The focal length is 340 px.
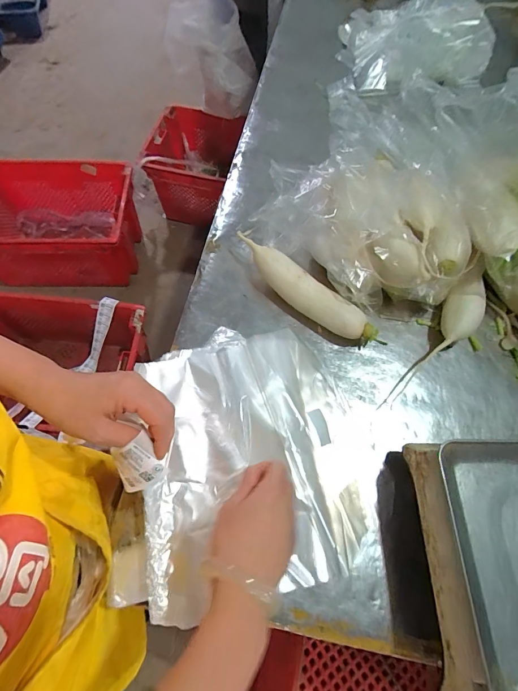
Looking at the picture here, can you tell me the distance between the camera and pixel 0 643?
0.219m

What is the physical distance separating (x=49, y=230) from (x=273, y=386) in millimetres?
1794

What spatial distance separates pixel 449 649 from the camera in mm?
354

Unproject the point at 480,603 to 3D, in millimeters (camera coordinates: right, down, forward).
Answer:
(220, 256, 337)

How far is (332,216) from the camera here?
1.707ft

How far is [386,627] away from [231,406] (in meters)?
0.325

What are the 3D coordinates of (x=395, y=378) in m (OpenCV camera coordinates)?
(0.223, 0.053, 0.556)

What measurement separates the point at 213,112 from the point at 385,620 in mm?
1968

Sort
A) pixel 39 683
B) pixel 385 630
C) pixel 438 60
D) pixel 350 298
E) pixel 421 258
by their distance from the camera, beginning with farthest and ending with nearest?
pixel 438 60 > pixel 350 298 > pixel 421 258 > pixel 385 630 > pixel 39 683

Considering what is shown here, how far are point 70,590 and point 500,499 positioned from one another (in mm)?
464

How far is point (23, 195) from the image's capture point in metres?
1.556

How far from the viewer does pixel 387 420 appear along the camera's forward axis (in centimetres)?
52.8

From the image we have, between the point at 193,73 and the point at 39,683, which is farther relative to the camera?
the point at 193,73

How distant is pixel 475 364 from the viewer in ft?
1.851

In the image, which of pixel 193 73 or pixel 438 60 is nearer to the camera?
pixel 438 60

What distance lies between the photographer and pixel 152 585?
360 millimetres

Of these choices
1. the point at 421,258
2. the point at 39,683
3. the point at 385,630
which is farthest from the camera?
the point at 421,258

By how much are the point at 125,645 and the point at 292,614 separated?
0.954ft

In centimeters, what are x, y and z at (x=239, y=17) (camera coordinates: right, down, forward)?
(-8.2, -137.7, 142.8)

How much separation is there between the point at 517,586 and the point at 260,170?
31.20 inches

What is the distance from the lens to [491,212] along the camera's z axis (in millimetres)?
484

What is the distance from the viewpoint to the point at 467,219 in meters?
0.491

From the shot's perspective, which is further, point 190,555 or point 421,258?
point 421,258
